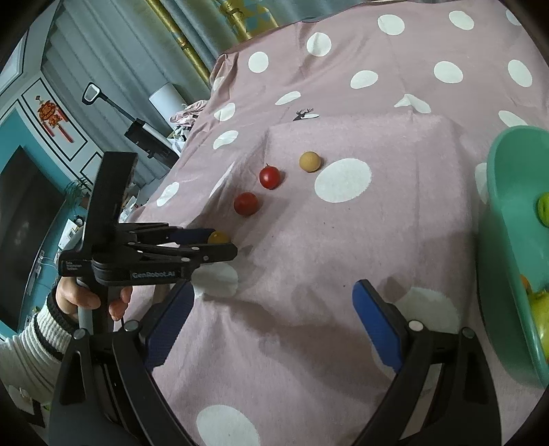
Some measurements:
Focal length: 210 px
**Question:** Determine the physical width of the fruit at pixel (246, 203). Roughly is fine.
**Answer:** About 3 centimetres.

